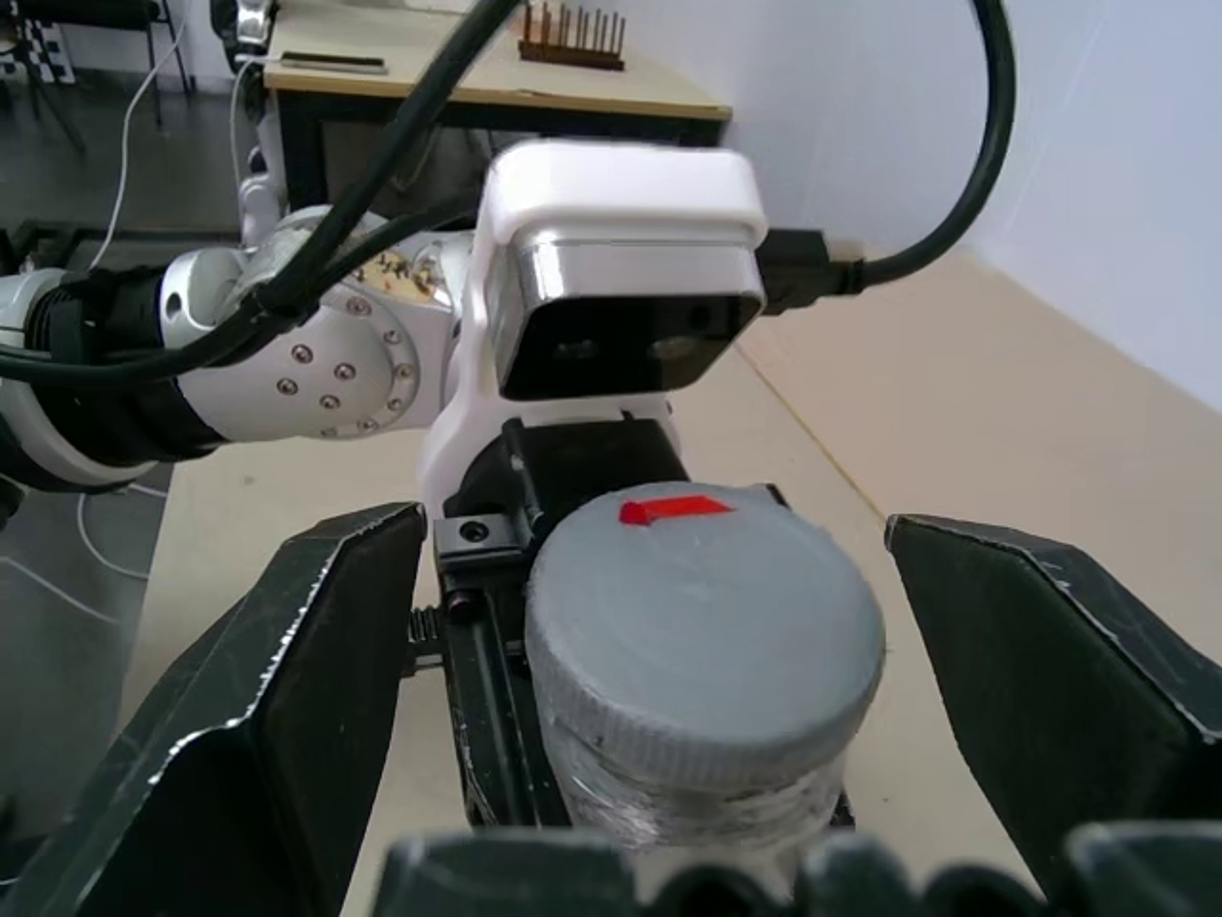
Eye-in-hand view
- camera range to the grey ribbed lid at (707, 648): 8.9 cm
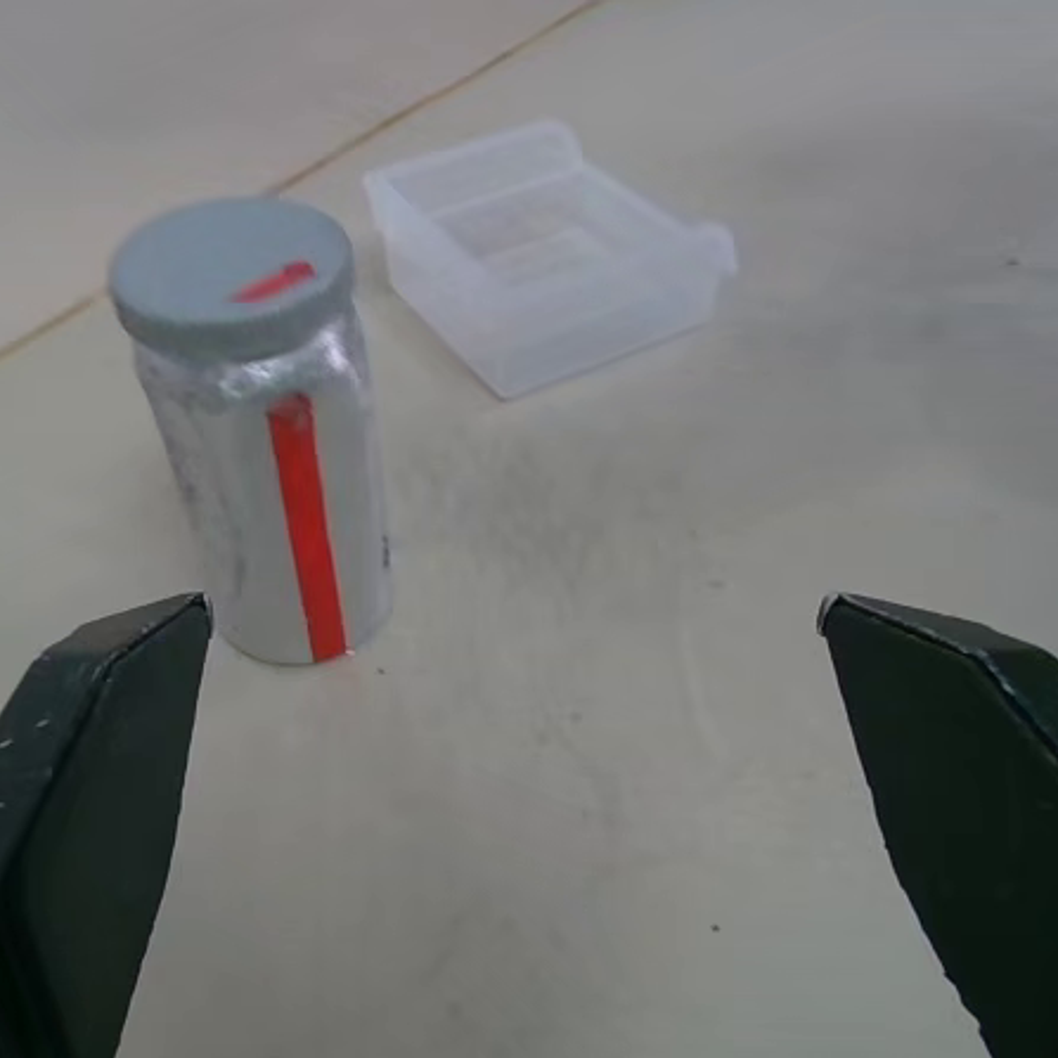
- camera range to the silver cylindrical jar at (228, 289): 18.4 cm
